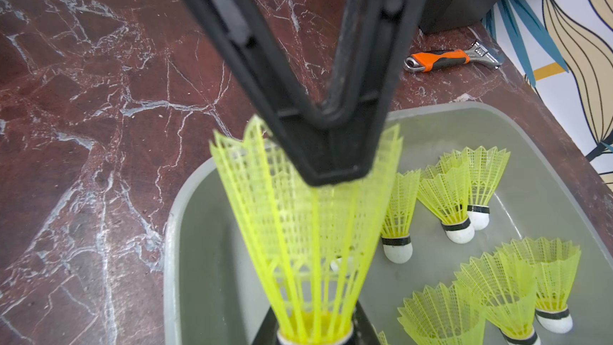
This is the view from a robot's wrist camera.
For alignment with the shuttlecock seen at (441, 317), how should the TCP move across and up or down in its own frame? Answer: 4.5 in to the right and 4.7 in down
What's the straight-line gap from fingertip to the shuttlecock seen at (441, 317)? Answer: 7.2 in
